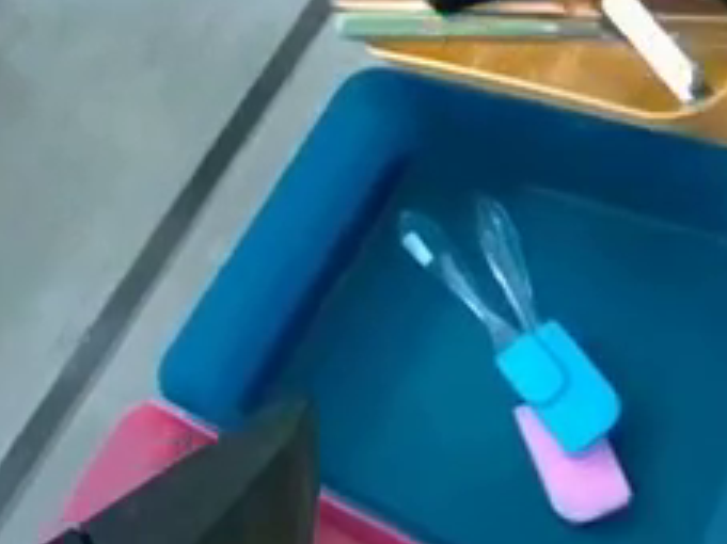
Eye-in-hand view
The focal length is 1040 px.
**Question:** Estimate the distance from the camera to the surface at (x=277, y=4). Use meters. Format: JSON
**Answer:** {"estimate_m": 2.19}

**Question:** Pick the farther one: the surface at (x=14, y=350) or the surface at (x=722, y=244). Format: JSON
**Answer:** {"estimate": "surface at (x=14, y=350)"}

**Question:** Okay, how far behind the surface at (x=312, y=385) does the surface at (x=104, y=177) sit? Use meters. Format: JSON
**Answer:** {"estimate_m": 1.67}

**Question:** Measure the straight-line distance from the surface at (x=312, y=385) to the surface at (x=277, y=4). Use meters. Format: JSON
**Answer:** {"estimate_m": 1.80}

